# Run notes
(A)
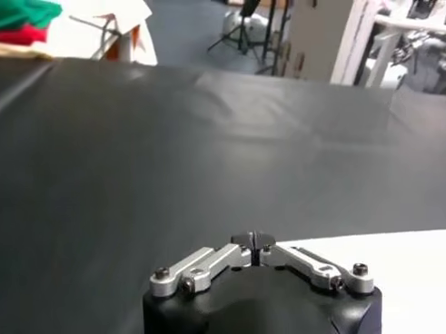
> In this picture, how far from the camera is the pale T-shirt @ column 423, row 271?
Approximately 21.9 centimetres.
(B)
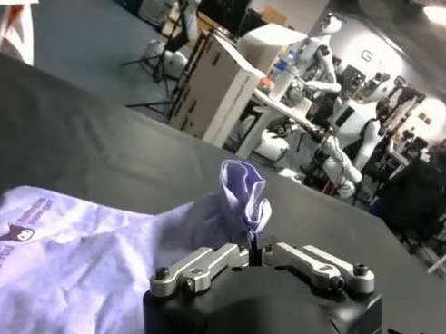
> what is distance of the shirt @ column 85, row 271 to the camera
Approximately 26.8 centimetres.
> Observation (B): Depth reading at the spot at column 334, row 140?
Approximately 178.9 centimetres.
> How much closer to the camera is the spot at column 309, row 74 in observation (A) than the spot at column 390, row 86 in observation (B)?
44.3 centimetres.
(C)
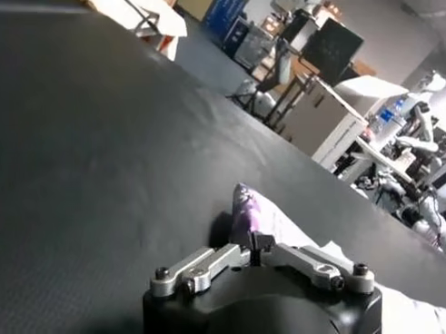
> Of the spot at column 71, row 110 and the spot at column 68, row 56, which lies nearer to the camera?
The spot at column 71, row 110.
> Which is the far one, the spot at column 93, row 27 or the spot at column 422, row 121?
The spot at column 422, row 121.
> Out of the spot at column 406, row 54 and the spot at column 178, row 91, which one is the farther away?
The spot at column 406, row 54.
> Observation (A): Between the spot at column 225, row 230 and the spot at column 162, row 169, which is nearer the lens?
The spot at column 225, row 230.
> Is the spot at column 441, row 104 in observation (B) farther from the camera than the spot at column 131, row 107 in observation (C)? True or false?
True.
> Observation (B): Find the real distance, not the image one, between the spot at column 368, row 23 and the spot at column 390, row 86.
Approximately 492.7 centimetres.
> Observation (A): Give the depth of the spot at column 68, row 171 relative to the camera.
Approximately 27.3 centimetres.
